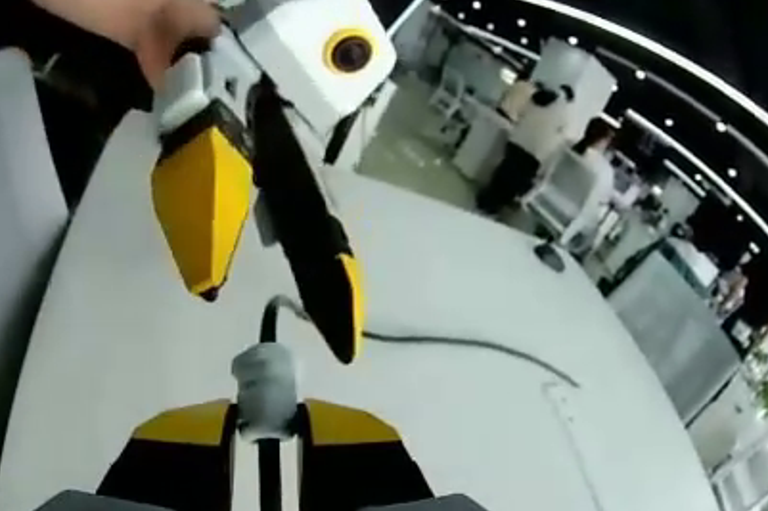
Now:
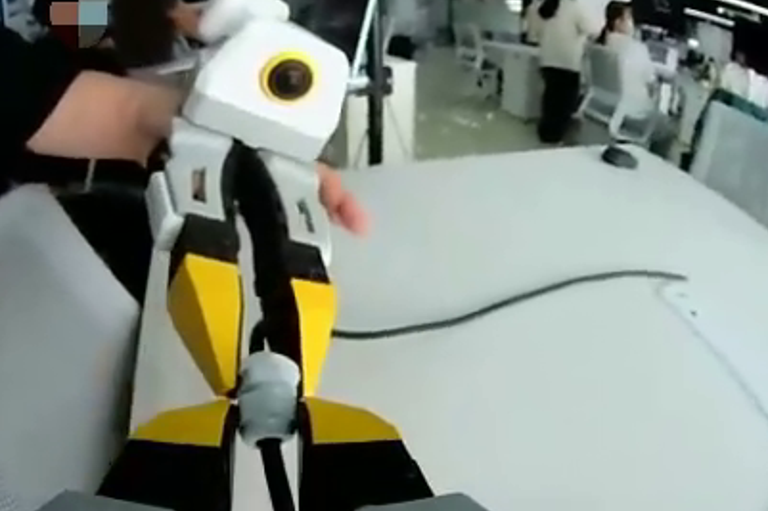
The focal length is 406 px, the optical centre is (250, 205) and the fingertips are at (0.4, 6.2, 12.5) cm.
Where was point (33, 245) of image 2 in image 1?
out of view
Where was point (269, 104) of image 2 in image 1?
[320, 65]
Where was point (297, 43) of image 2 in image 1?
[372, 26]
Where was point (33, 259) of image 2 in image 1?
out of view
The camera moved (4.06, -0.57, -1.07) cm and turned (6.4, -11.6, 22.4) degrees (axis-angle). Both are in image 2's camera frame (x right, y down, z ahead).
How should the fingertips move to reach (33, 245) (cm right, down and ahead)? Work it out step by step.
Same point in image 1: out of view, so can't triangulate
Depth ~ 30.5 cm
Right of the camera ~ -18.2 cm
Down from the camera ~ 3.4 cm
Offset = (right, down, depth) - fingertips = (-18.2, 3.4, 30.5) - (0.4, 6.2, 12.5) = (-18.6, -2.8, 18.0) cm
Between the fingers? no
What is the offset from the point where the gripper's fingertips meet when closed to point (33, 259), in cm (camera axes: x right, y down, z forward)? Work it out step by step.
Same point in image 1: out of view, so can't triangulate
Depth ~ 30.1 cm
Right of the camera ~ -18.0 cm
Down from the camera ~ 4.5 cm
Offset = (right, down, depth) - fingertips = (-18.0, 4.5, 30.1) - (0.4, 6.2, 12.5) = (-18.4, -1.7, 17.6) cm
Between the fingers? no
